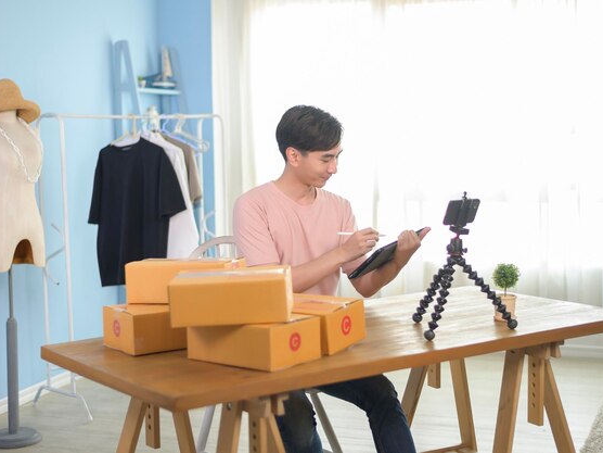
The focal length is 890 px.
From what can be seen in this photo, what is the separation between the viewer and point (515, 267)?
8.54 ft

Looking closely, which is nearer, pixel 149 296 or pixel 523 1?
pixel 149 296

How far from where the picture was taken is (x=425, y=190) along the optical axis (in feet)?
16.4

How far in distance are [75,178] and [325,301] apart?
2.70 m

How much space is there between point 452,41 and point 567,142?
839 mm

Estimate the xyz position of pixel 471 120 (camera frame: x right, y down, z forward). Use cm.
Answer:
(94, -59, 492)

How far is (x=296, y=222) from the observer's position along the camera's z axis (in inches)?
108

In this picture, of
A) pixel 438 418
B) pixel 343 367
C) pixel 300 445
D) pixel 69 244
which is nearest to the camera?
pixel 343 367

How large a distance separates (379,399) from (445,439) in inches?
49.2

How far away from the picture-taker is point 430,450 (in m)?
3.32

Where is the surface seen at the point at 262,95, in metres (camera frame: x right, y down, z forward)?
(-0.23, -0.77, 5.20)

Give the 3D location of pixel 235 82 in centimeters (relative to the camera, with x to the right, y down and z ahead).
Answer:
(-39, -86, 527)

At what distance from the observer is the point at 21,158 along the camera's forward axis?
3.53 metres

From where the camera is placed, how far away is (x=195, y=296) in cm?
186

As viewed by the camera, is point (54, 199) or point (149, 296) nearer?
point (149, 296)

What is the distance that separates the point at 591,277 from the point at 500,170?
76cm

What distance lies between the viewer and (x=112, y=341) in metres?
2.16

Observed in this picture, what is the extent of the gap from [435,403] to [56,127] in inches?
88.6

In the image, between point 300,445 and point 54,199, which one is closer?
point 300,445

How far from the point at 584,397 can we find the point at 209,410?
1.96 m

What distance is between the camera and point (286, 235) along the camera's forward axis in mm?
2714

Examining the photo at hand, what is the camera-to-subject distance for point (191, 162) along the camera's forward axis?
4.37m

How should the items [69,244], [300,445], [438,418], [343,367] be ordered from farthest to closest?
[69,244]
[438,418]
[300,445]
[343,367]
